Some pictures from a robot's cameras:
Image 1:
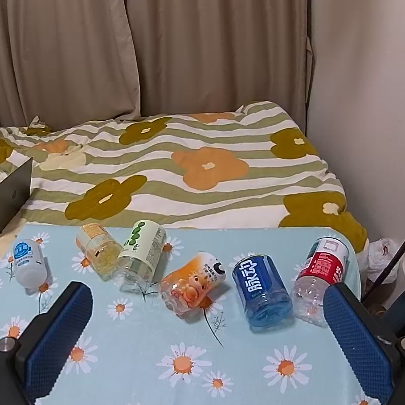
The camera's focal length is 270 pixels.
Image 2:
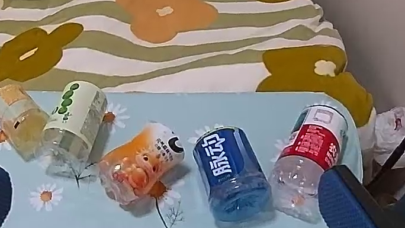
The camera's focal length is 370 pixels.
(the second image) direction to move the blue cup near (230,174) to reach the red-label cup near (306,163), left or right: right
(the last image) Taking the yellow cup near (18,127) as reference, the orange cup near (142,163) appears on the right side in the photo.
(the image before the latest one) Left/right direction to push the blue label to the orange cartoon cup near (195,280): right.
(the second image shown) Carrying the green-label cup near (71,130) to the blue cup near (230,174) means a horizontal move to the right in the frame.
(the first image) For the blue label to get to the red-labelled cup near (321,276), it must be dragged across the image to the right.
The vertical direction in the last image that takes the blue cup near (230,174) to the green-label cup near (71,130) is up.
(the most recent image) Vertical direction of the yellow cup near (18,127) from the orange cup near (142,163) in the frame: up
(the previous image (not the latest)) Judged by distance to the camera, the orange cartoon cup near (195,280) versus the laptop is closer.
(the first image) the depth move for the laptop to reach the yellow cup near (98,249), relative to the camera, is closer
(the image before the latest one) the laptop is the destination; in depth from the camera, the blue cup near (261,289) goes farther
